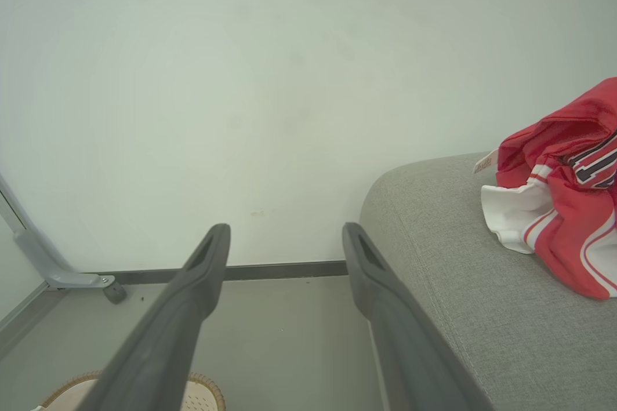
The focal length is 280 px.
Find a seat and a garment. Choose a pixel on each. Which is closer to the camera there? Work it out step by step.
Seat: pixel (447, 272), depth: about 27.7 cm
Garment: pixel (581, 185), depth: about 21.4 cm
Depths: 21.4 < 27.7
Closer to the camera: garment
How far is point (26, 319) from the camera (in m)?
0.711
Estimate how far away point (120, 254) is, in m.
0.775
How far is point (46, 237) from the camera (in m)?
0.760
